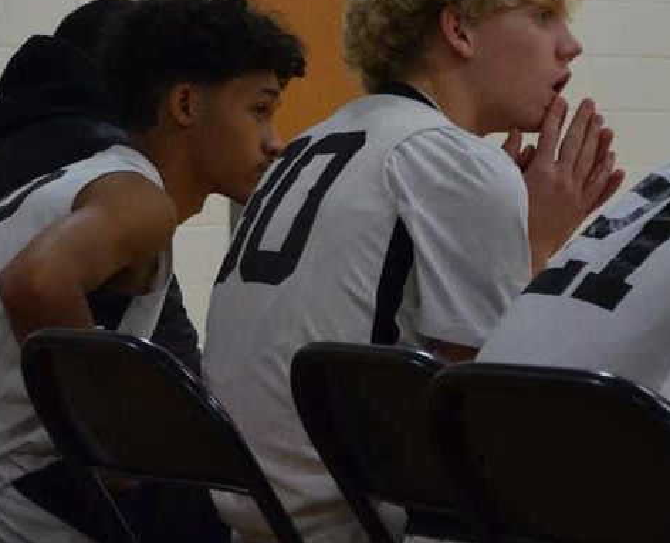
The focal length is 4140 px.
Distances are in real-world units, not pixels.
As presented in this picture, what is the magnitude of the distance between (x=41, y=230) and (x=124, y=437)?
2.75 feet

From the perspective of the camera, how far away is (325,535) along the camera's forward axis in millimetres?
4564

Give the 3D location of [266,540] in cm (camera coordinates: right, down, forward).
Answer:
(-8, 31, 470)

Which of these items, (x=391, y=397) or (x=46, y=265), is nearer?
(x=391, y=397)

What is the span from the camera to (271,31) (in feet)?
18.6

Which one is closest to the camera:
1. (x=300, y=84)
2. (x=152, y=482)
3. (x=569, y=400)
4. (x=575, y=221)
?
(x=569, y=400)

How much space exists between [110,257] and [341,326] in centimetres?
54

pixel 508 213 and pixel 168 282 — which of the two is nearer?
pixel 508 213

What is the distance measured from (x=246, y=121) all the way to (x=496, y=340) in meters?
2.00

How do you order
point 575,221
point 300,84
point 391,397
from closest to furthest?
point 391,397 → point 575,221 → point 300,84

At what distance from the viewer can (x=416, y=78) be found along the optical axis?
213 inches

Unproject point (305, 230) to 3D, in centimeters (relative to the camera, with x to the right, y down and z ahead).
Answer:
(-3, -5, 475)

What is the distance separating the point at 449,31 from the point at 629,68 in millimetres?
9005

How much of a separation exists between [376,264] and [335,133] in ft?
1.17

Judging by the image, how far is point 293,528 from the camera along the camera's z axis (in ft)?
13.8

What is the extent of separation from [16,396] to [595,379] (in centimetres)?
223

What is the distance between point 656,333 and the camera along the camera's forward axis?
139 inches

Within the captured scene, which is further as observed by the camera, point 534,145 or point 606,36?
point 606,36

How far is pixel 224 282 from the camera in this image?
4992 mm

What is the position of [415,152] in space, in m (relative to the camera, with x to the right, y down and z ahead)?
(0.09, -0.14, 4.75)

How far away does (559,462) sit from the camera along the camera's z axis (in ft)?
10.6

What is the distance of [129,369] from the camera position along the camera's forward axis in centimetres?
424

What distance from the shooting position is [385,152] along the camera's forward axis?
4.76 m
